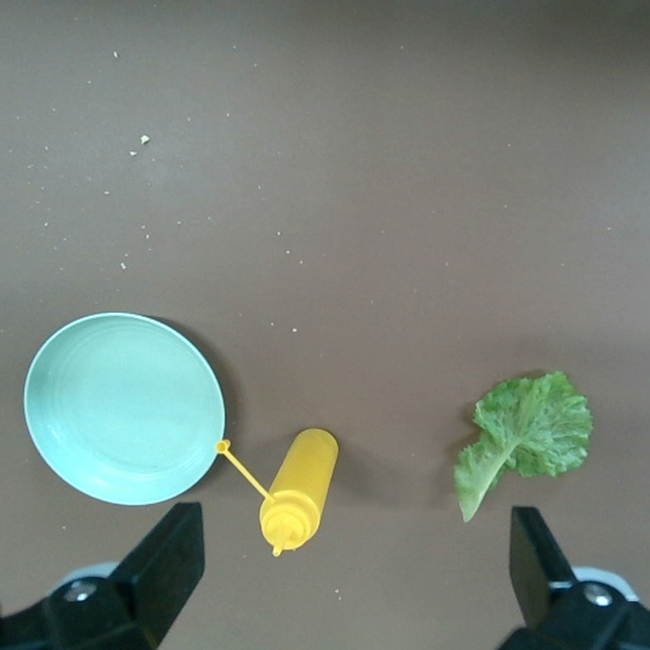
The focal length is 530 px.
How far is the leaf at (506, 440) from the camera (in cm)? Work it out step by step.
True size ~ 14.4 cm
Opposite edges: (457, 465), (586, 401)
Size in the image = sqrt((586 - 457)**2 + (465 - 401)**2) = 144 px
Distance from the camera = focal length * true size / size in the image = 530 * 14.4 / 144 = 53.0 cm
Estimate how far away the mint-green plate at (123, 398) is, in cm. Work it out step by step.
True size ~ 19.7 cm
Opposite edges: (25, 408), (224, 408)
Size in the image = 224 - 25 = 199 px
Distance from the camera = focal length * true size / size in the image = 530 * 19.7 / 199 = 52.5 cm
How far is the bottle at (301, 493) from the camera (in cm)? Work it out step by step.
True size ~ 4.4 cm
Opposite edges: (275, 480), (323, 504)
Size in the image = sqrt((323 - 275)**2 + (504 - 480)**2) = 54 px
Distance from the camera = focal length * true size / size in the image = 530 * 4.4 / 54 = 43.2 cm
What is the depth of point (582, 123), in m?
0.486
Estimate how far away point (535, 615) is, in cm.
11.8
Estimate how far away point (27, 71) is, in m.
0.481
